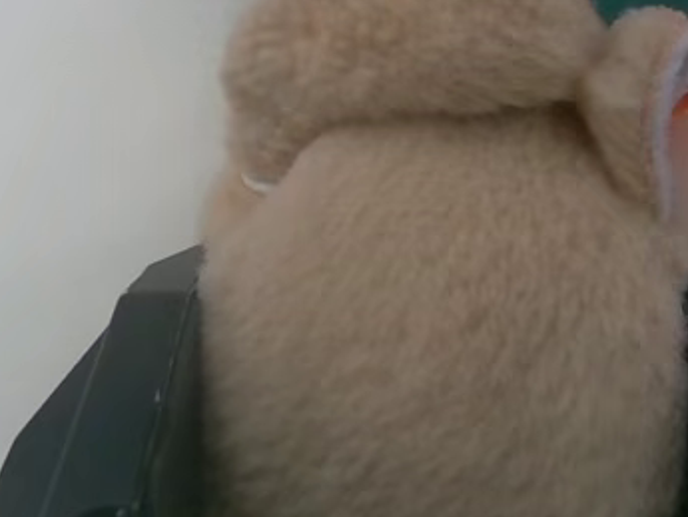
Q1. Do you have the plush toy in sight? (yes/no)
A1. yes

